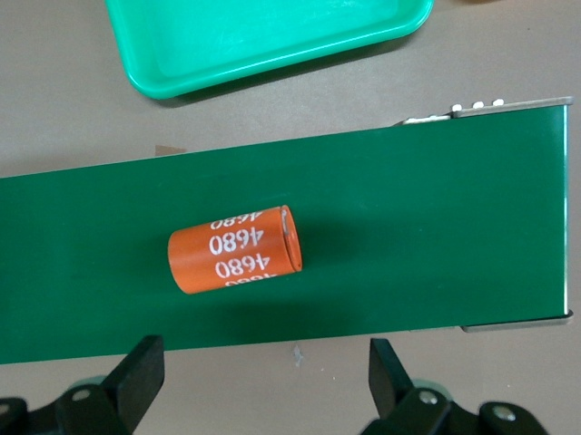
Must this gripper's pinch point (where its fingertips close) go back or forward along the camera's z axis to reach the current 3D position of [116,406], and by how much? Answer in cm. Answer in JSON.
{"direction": "back", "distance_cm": 5.2}

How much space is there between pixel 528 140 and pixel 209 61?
0.26 m

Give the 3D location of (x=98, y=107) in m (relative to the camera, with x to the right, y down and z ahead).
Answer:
(-0.177, -0.102, 0.317)

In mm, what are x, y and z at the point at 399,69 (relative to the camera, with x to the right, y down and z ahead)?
(91, -127, 296)

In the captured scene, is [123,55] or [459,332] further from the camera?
[459,332]

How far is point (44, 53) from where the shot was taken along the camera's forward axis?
31.3cm

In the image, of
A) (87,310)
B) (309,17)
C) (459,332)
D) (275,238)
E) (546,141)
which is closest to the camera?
(275,238)

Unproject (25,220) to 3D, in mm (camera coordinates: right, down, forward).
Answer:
(-201, 1, 262)

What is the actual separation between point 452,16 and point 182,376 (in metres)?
0.41

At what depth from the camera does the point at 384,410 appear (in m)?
0.12

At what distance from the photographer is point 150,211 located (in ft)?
0.84

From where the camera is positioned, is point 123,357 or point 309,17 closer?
point 309,17

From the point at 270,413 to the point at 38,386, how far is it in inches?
9.62

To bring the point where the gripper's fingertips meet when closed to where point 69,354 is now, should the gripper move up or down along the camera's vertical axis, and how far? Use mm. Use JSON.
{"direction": "down", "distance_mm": 49}

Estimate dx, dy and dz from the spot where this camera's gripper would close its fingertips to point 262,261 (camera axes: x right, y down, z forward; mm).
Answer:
(-5, -37, 26)

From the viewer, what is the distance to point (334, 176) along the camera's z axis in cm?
24.4

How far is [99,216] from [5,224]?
7.5cm

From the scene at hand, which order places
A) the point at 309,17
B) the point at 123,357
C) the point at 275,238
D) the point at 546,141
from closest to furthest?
the point at 275,238
the point at 546,141
the point at 309,17
the point at 123,357

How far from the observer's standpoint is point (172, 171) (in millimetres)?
250

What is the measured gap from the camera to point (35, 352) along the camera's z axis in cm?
27.9

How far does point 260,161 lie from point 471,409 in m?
0.32

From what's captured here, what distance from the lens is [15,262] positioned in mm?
268

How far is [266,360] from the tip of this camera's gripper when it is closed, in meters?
0.20

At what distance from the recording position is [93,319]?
27.2 cm

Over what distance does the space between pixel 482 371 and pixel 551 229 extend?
16.7 cm

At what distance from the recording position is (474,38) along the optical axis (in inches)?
11.39

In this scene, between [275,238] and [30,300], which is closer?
[275,238]
